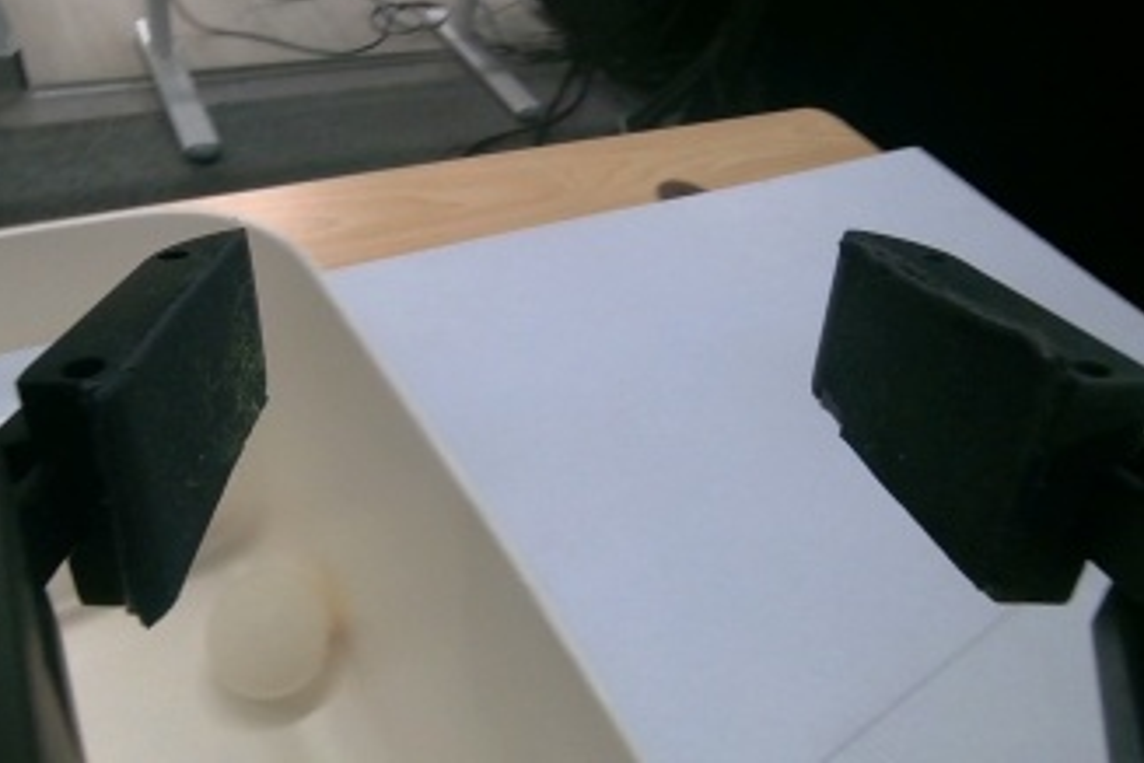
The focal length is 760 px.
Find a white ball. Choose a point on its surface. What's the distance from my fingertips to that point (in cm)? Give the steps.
Where the fingertips would meet: at (525, 310), depth: about 10.8 cm
White ball: at (271, 624), depth: about 25.9 cm
Forward = object depth - fingertip depth = 25.9 - 10.8 = 15.1 cm
Right of the fingertips: about -8.1 cm
Down from the fingertips: about 10.1 cm
Distance = sqrt(forward^2 + right^2 + down^2) = sqrt(15.1^2 + (-8.1)^2 + 10.1^2) = 19.9 cm
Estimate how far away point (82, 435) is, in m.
0.070
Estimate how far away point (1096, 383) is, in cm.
7.0
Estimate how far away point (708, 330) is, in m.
0.434
